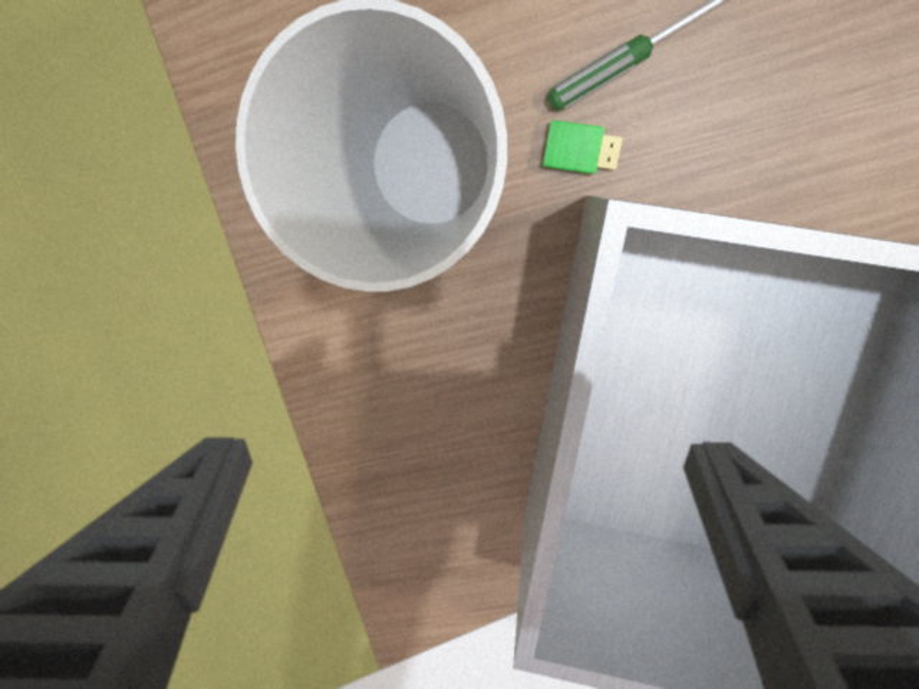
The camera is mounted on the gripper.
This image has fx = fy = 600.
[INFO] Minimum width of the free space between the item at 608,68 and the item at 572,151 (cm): 0.5 cm
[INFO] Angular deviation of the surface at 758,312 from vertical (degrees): 90°
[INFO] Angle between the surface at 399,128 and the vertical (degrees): 90°
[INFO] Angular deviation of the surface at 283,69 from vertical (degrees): 7°
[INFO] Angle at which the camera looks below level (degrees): 73°
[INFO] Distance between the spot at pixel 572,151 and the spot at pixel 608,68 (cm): 3.7 cm
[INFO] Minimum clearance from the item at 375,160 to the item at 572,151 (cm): 2.2 cm
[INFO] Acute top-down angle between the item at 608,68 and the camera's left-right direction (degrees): 30°
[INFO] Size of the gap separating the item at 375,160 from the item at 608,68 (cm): 3.0 cm
